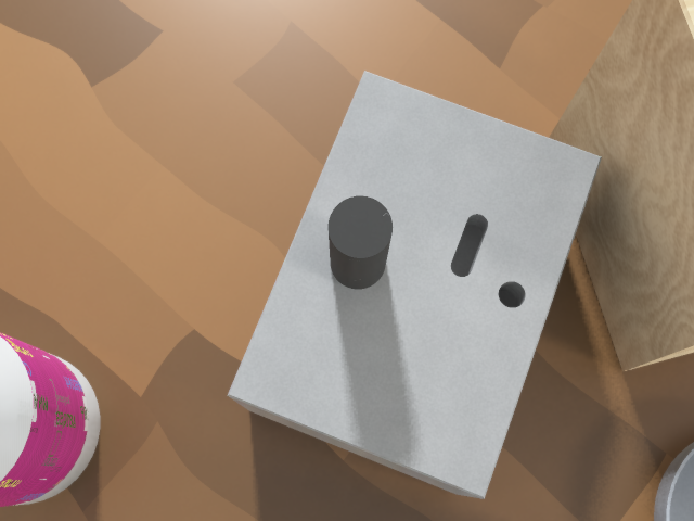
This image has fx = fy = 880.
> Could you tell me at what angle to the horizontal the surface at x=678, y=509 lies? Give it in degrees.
0 deg
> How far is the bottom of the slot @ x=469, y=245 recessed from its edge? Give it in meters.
0.01 metres
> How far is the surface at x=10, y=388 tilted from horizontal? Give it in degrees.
61 deg
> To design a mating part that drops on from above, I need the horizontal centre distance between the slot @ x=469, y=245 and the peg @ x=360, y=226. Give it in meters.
0.03 metres
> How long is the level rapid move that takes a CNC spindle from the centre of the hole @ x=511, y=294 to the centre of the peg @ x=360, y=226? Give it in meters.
0.04 metres
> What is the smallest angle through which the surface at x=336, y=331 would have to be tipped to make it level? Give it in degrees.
0 deg
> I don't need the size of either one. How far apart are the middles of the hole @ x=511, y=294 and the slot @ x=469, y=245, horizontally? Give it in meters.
0.02 metres
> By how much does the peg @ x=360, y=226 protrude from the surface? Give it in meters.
0.04 metres
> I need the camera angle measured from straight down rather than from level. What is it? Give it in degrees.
14 deg
